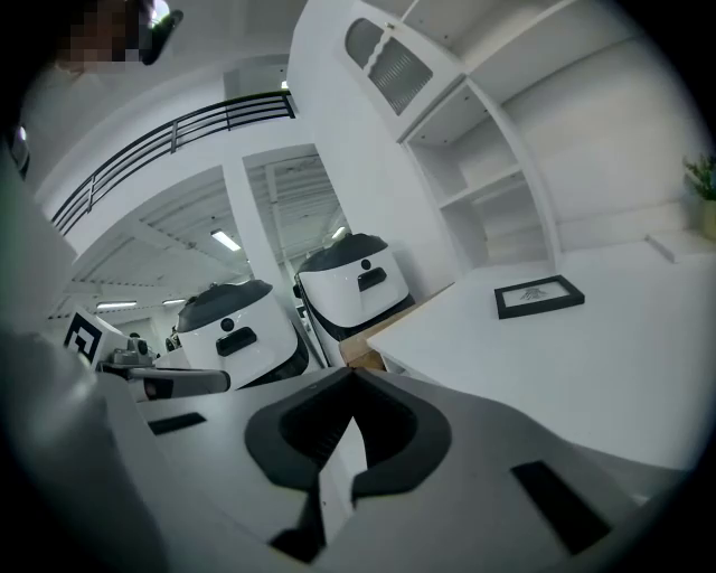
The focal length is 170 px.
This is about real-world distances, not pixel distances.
Distance of point (385, 308) relative to point (397, 288)?
Answer: Approximately 138 mm.
what is distance of point (269, 140) to the camera
Answer: Approximately 1366 mm.
What's the camera depth reading for point (393, 152)?
Answer: Approximately 782 mm.
Which one is more in the foreground, point (273, 275) or point (385, 308)?
Answer: Point (385, 308).
Work out which of point (309, 171) and point (397, 288) is closer to the camera.
Answer: Point (397, 288).
point (266, 374) further than 1000 mm from cam
(Y/N)
Answer: N.
What's the spatial distance between point (269, 140) and point (309, 171)?
Answer: Approximately 1128 mm.
